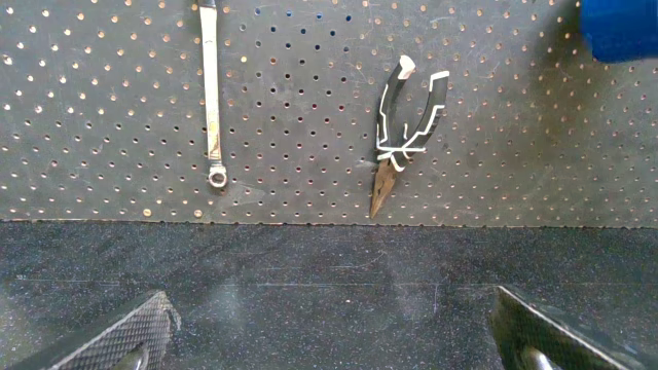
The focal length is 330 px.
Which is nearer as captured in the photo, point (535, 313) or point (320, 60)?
point (535, 313)

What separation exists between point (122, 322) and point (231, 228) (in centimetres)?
28.7

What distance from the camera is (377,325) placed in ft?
0.882

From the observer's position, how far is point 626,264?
13.94 inches

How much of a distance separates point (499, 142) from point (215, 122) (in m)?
0.288

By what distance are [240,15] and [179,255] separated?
224mm

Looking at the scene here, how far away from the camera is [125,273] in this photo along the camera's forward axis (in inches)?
11.57

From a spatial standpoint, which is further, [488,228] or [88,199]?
[488,228]

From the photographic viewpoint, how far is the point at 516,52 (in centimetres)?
30.9

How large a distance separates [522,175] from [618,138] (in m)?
0.106

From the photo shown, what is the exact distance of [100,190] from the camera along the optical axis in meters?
0.337

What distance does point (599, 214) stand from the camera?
39.6 cm

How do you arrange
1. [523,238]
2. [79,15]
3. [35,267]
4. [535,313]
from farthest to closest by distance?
[523,238] → [35,267] → [79,15] → [535,313]

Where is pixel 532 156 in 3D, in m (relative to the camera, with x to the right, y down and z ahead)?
(0.228, -0.032, 0.358)

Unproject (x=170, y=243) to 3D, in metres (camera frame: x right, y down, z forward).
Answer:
(-0.151, 0.057, 0.332)

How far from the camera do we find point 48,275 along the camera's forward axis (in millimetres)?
285

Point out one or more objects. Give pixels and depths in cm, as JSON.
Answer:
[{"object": "pliers", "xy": [385, 183], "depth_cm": 35.5}, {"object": "pegboard", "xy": [103, 154], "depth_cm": 32.1}, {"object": "wrench", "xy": [212, 98], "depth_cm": 30.2}]

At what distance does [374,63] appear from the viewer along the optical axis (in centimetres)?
30.4
